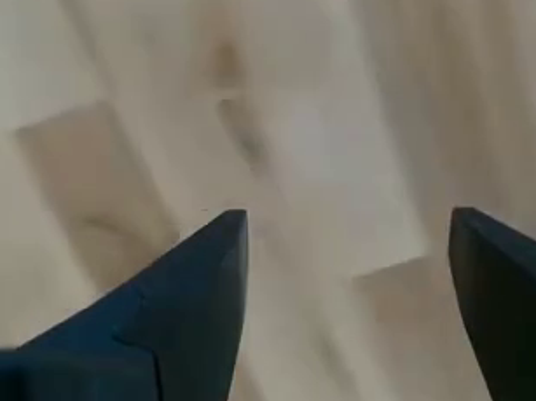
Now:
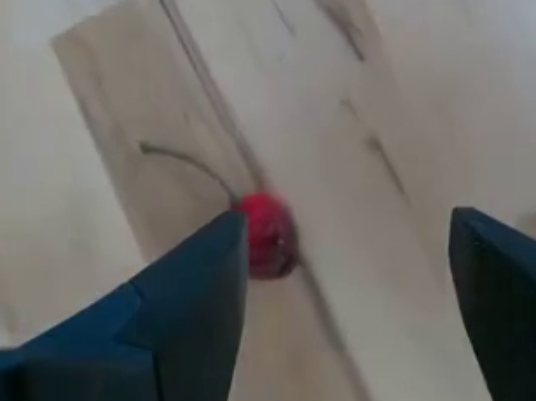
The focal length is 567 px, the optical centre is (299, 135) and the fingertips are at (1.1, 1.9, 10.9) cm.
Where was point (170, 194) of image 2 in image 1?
[112, 253]
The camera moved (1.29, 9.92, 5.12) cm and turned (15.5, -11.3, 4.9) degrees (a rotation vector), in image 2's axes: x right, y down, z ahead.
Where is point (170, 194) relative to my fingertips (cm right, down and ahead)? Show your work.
Match in image 1: (112, 253)
Lens distortion: small
Corrected for the turn = (112, 253) rotated by (-15.5, 11.3, -4.9) degrees = (236, 430)
Shift in y = 430 − 194 = 236 px
Pixels from centre = 430 − 135 = 295 px
Depth = (focal length × move down − pixels from centre × move ahead) ÷ shift = (567 × 9.92 − 295 × 5.12) ÷ 236 = (5624.64 − 1510.4) ÷ 236 = 4114.24 ÷ 236 = 17.4 cm
Right of the camera = (x − centre x) × depth ÷ focal length = (170 − 299) × 17.4 ÷ 567 = -4.0 cm
Down from the camera = (y − centre y) × depth ÷ focal length = (194 − 135) × 17.4 ÷ 567 = 1.8 cm
From the fingertips = (right, down, depth) − fingertips = (-4.0, 1.8, 17.4) − (1.1, 1.9, 10.9) = (-5.1, -0.1, 6.5) cm
Would closing now pinch that exact spot? no
